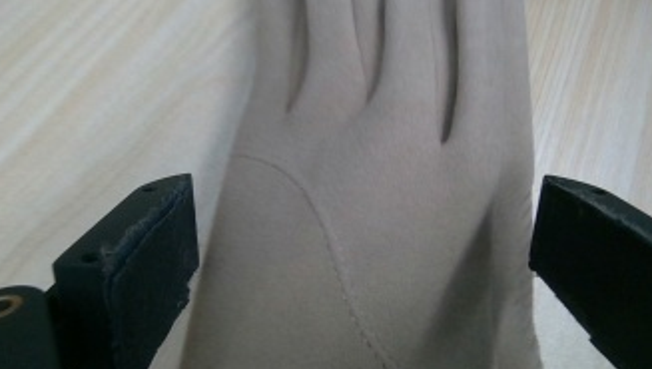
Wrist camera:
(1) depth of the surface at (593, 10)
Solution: 18.3 centimetres.
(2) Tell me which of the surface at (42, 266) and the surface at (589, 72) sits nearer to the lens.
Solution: The surface at (42, 266) is in front.
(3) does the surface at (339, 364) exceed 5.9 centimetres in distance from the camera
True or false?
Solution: True.
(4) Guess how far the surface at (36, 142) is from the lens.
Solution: I'd estimate 13.8 centimetres.
